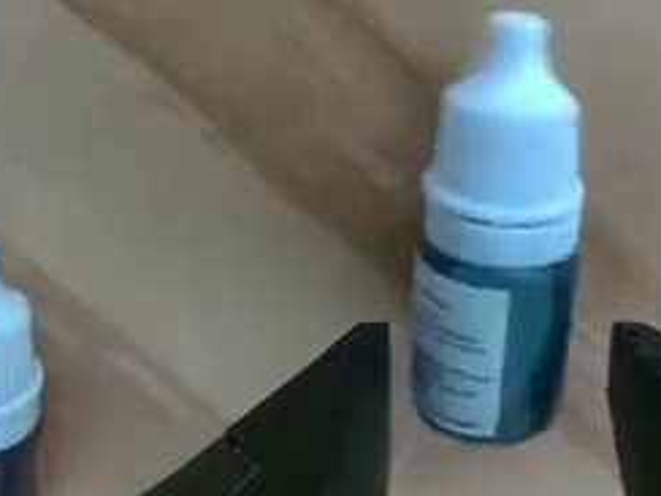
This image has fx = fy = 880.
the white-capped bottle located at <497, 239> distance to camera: 9 centimeters
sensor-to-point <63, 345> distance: 13 centimeters
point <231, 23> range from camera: 10 centimeters
